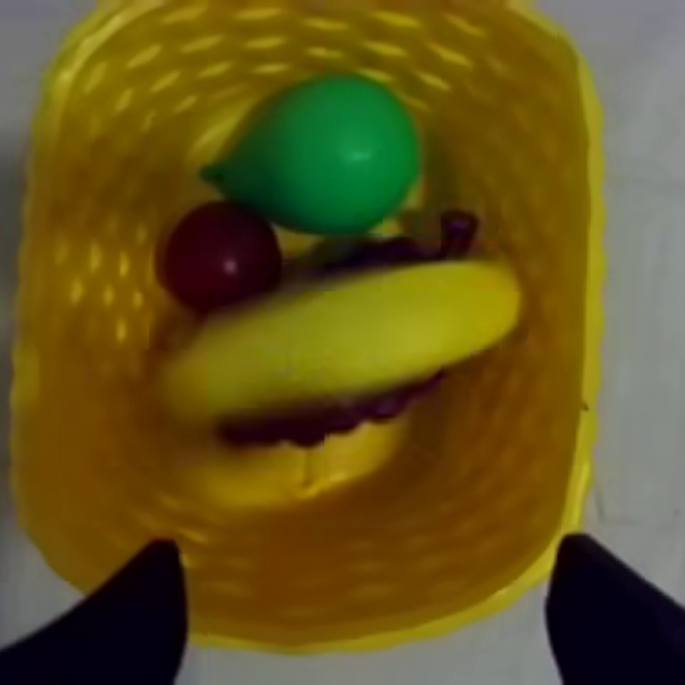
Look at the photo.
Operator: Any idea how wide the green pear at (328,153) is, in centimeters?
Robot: 7.2 centimeters
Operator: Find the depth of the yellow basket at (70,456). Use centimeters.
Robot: 23.6 centimeters
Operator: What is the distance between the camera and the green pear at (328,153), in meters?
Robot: 0.267 meters
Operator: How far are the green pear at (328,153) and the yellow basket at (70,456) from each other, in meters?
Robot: 0.150 meters
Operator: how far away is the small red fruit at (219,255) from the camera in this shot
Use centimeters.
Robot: 28.0 centimeters
